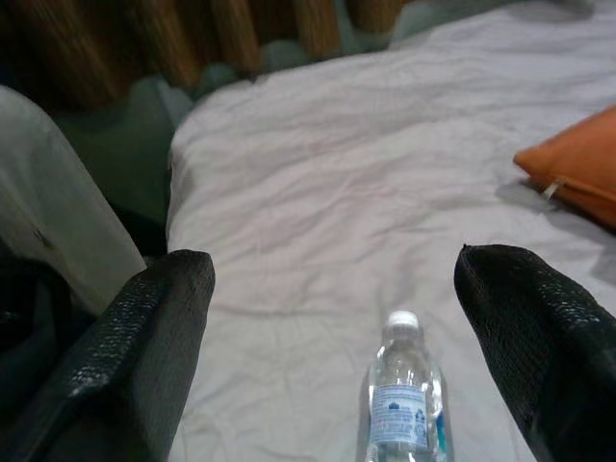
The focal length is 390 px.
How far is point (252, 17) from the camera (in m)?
0.79
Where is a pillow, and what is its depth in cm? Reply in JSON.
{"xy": [572, 164], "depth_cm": 41.4}
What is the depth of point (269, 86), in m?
0.84
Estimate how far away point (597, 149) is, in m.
0.41
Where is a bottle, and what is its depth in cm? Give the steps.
Location: (405, 390)
Opposite edges: (369, 386), (441, 386)
Size in the image = 441 - 369 = 72 px
True size ≈ 5.9 cm
Depth = focal length × true size / size in the image = 390 × 5.9 / 72 = 32.0 cm
